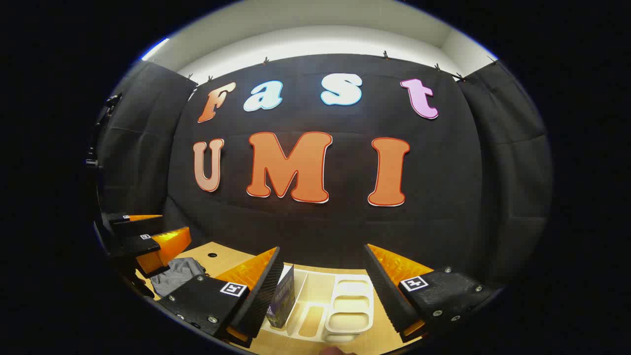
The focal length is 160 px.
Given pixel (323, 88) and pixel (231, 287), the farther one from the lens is pixel (323, 88).
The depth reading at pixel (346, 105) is 54.2 centimetres.
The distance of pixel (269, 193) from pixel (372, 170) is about 40.6 centimetres.
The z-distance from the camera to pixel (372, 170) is 55.1 centimetres.
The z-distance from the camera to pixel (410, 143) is 51.8 centimetres.
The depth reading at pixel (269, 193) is 63.0 centimetres.
